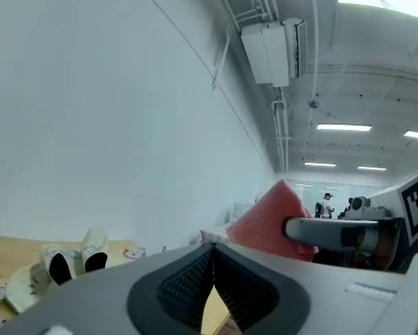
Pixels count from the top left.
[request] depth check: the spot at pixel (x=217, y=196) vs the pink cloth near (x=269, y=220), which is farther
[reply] The spot at pixel (x=217, y=196)
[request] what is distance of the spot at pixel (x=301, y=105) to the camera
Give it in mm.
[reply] 3213mm
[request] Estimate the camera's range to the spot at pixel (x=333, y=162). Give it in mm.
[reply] 4739mm
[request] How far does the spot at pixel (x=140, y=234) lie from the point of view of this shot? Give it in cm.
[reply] 73.5cm
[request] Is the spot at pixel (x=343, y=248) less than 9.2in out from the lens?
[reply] Yes
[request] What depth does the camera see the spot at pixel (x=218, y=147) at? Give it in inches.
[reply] 57.4in
